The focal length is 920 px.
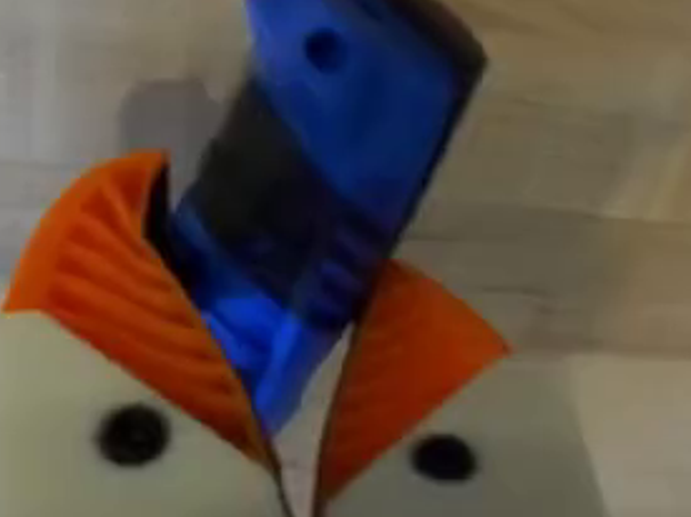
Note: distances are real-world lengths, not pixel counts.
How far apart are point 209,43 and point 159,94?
17mm

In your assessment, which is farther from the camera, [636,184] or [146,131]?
[636,184]

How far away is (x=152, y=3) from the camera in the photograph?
0.658 feet

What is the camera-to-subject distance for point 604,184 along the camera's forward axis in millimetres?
248

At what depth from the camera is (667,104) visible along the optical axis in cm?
23.8

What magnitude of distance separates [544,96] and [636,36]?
26 millimetres

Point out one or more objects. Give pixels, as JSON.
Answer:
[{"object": "blue barrel", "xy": [332, 106]}]

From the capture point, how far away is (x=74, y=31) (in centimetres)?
20.1

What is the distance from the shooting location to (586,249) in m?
0.259

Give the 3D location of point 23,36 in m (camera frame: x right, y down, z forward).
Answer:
(-0.072, -0.050, 0.199)

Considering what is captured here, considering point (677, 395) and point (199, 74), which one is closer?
point (199, 74)

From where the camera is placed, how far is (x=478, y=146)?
0.235 m

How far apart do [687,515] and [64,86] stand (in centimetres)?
25.0

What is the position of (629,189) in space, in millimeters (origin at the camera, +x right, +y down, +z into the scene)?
(76, -19, 251)

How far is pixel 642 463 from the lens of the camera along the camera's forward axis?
12.10 inches

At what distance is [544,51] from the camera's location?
22.4 cm

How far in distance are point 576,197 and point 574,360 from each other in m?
0.056

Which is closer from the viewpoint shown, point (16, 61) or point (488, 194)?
point (16, 61)
